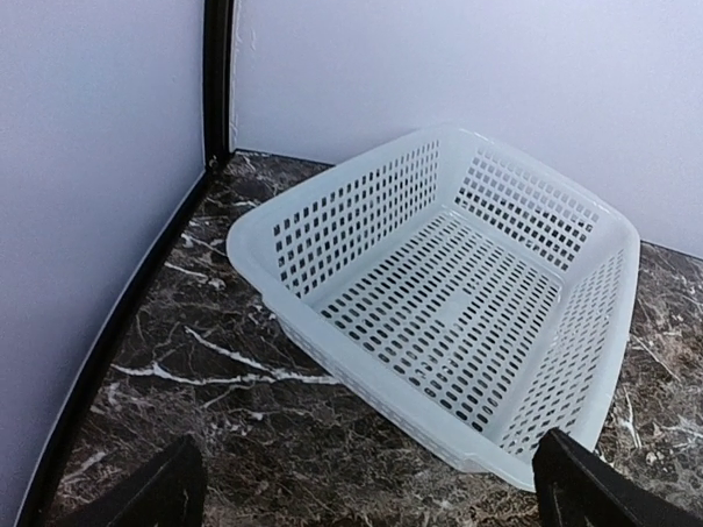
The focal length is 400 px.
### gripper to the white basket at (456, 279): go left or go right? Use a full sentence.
Horizontally, the white basket at (456, 279) is offset from the gripper to the right.

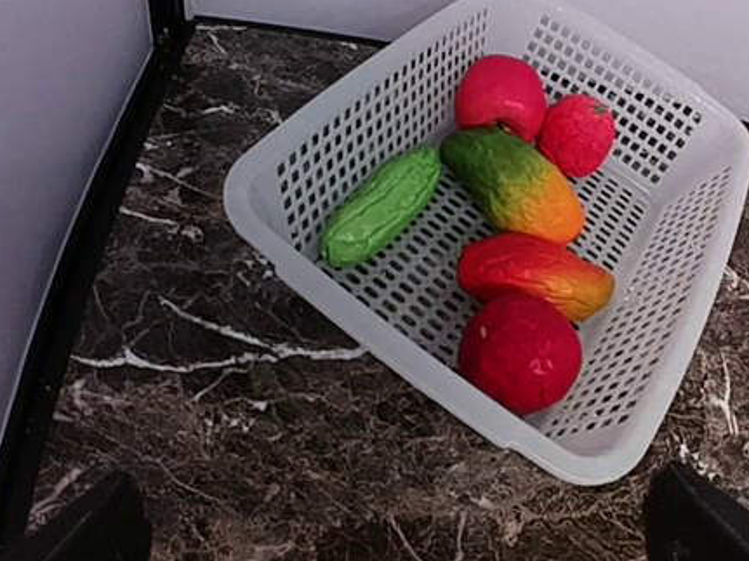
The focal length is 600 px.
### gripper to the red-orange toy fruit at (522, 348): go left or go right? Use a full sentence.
Horizontally, the red-orange toy fruit at (522, 348) is offset from the gripper to the right.

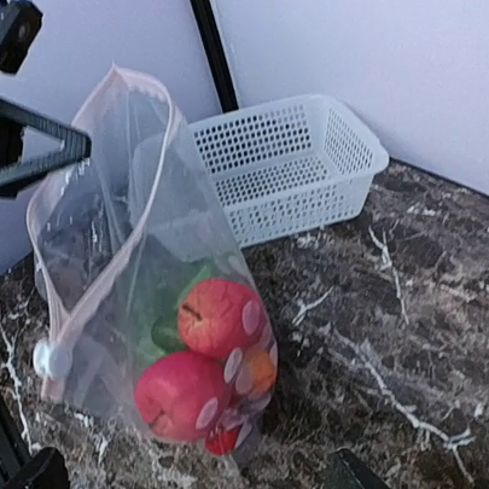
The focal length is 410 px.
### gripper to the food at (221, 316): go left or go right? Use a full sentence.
Horizontally, the food at (221, 316) is offset from the gripper to the right.

